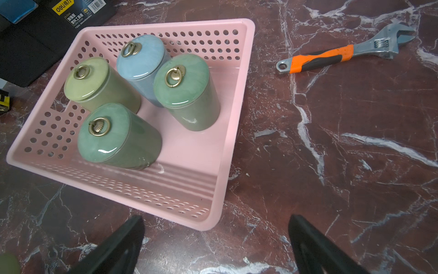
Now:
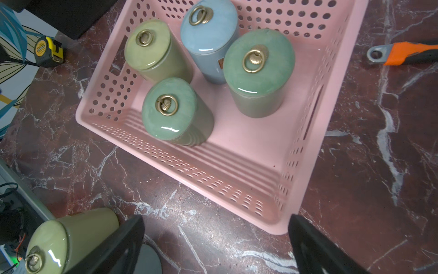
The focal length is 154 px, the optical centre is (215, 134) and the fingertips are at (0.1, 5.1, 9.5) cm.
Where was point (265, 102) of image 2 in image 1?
[194, 112]
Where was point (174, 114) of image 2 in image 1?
[106, 134]
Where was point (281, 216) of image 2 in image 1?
[210, 212]
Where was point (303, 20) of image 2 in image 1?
[221, 47]
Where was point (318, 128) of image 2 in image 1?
[232, 123]
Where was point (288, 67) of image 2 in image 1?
[203, 79]
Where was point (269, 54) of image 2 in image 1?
[186, 71]
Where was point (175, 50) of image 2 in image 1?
[116, 81]
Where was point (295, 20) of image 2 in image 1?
[216, 48]
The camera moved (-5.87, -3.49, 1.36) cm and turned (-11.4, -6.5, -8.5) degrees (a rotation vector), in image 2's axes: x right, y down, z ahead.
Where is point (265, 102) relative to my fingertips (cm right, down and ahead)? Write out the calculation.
Match in image 1: (194, 112)
Lens distortion: small
Corrected for the turn = (194, 112) rotated by (11.4, 6.5, 8.5) degrees = (217, 78)
Parallax in x = 217 - 265 = -48 px
Pixels from centre = 217 - 215 = 2 px
Depth = (focal length * move right - pixels from centre * move ahead) / parallax = (154 * (-5.87) - 2 * 1.36) / (-48) = (-903.98 - 2.72) / (-48) = -906.7 / (-48) = 18.9 cm
Right of the camera ~ 6.2 cm
Down from the camera ~ -3.7 cm
Offset = (right, down, depth) - fingertips = (6.2, -3.7, 18.9) - (0.1, 5.1, 9.5) = (6.1, -8.8, 9.4) cm
Between the fingers? no
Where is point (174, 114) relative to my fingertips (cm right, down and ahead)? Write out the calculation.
Match in image 1: (106, 134)
Lens distortion: small
Corrected for the turn = (106, 134) rotated by (11.4, 6.5, 8.5) degrees = (131, 90)
Parallax in x = 131 - 174 = -43 px
Pixels from centre = 131 - 215 = -84 px
Depth = (focal length * move right - pixels from centre * move ahead) / parallax = (154 * (-5.87) - (-84) * 1.36) / (-43) = (-903.98 - (-114.24)) / (-43) = -789.74 / (-43) = 18.4 cm
Right of the camera = (x - centre x) * depth / focal length = (174 - 215) * 18.4 / 154 = -4.9 cm
Down from the camera = (y - centre y) * depth / focal length = (114 - 134) * 18.4 / 154 = -2.4 cm
Offset = (right, down, depth) - fingertips = (-4.9, -2.4, 18.4) - (0.1, 5.1, 9.5) = (-5.0, -7.5, 8.9) cm
Between the fingers? no
